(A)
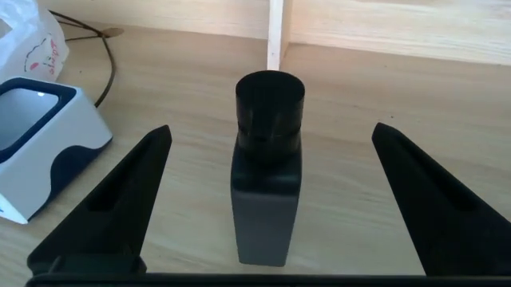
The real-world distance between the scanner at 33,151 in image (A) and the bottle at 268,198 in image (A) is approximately 8 in.
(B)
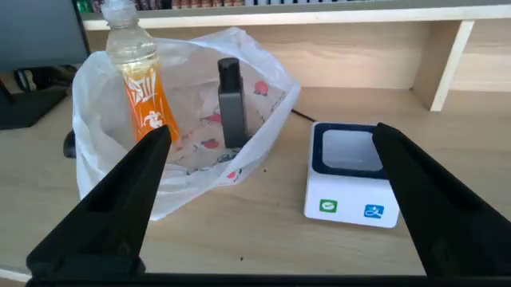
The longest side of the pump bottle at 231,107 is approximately 6 in.
